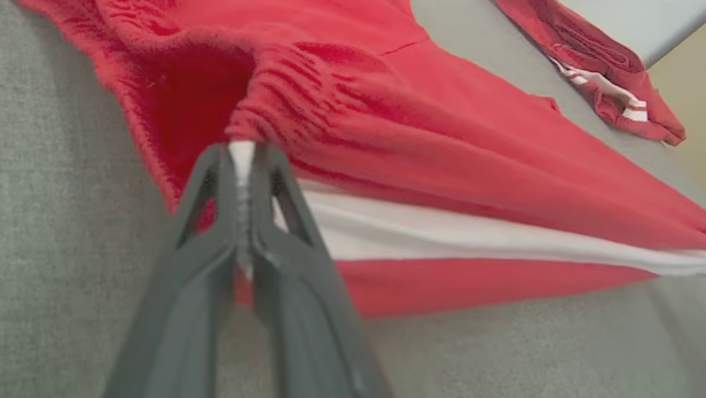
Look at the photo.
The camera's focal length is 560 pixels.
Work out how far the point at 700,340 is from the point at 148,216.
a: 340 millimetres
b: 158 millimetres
a: 340 millimetres
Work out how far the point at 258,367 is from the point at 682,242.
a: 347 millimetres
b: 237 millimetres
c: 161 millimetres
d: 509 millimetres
b: 237 millimetres
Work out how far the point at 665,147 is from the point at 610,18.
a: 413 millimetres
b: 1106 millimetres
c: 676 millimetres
c: 676 millimetres
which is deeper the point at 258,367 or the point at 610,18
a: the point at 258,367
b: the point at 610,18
b: the point at 610,18
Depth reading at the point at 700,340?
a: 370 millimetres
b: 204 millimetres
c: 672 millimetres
a: 370 millimetres
